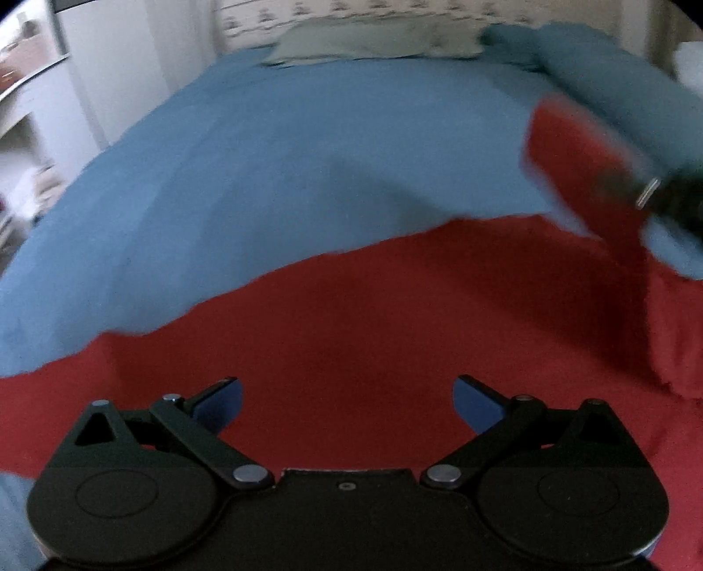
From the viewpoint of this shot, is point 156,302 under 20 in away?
yes
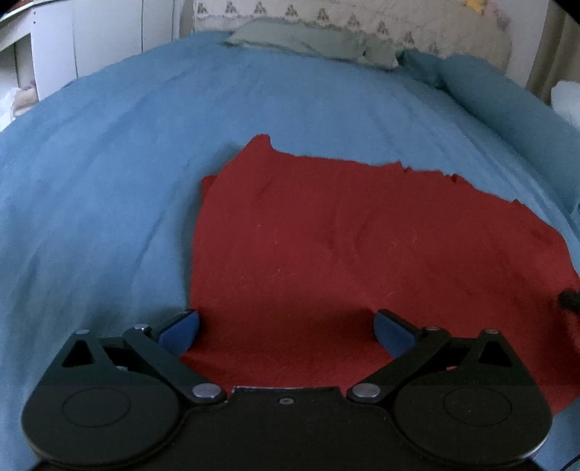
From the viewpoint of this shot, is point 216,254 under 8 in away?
yes
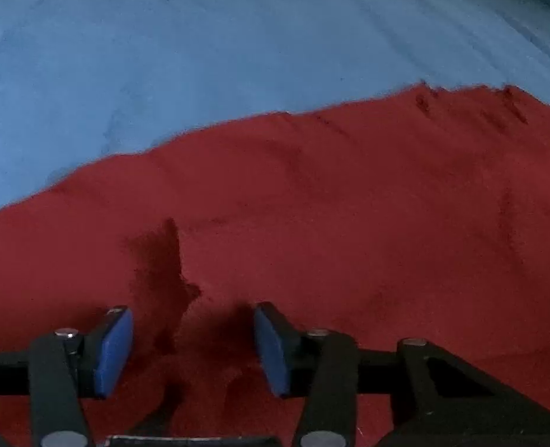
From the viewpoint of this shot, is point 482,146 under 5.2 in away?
no
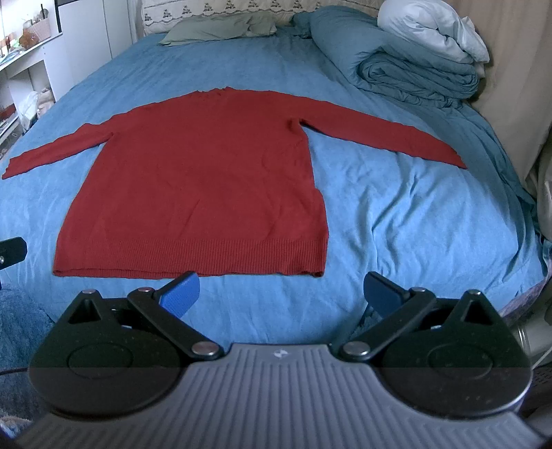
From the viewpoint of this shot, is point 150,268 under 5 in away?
no
